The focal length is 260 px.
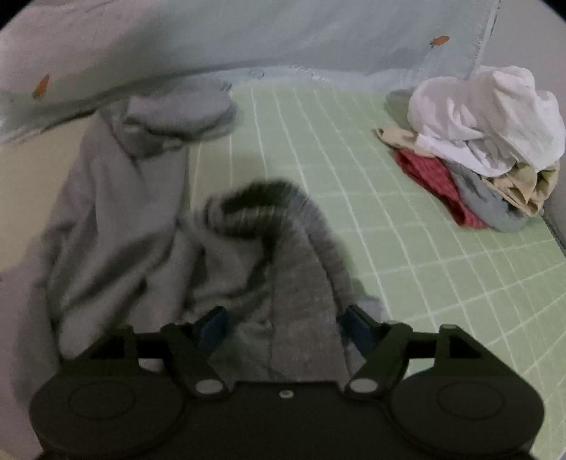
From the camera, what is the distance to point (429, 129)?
322 mm

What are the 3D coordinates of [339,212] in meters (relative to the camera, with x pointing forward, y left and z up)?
(0.248, -0.049, 0.032)

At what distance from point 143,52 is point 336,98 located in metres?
0.359

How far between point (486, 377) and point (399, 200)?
0.246 meters

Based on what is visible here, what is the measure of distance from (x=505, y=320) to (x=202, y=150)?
385 millimetres

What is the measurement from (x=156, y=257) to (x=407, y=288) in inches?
8.15

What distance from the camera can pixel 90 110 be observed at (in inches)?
14.24

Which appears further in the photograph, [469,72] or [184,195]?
[469,72]

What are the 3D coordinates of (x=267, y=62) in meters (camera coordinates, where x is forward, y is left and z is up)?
(0.401, 0.039, 0.342)

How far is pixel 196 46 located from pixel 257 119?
0.647 feet

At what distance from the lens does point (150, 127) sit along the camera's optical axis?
0.267m

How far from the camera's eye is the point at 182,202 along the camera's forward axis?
0.787 ft

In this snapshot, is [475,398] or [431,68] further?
[431,68]

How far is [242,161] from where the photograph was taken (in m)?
0.283

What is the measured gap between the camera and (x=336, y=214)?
245mm

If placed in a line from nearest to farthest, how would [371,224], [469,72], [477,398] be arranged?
[477,398] < [371,224] < [469,72]

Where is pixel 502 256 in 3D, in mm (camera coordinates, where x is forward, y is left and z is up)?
(235, -253, -12)

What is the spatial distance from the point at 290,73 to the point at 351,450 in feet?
1.774

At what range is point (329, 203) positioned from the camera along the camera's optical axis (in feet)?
0.831

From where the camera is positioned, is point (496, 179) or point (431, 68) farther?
point (431, 68)

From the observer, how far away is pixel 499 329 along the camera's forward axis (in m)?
0.179

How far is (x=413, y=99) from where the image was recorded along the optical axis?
34.2 cm

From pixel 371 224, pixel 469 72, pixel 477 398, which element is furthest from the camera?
pixel 469 72
